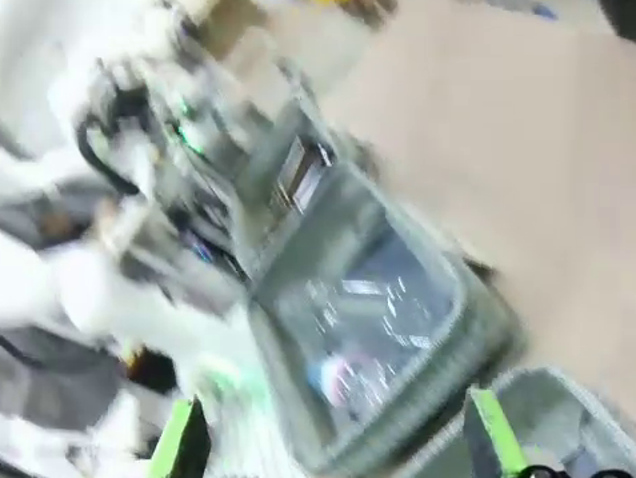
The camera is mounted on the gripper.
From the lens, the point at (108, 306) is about 31.4 inches away.
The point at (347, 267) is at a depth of 23.7 inches.
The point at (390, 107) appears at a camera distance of 30.1 inches.
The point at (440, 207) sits 21.7 inches from the camera.
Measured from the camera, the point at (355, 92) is 35.4 inches away.
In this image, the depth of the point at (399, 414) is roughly 14.1 inches.
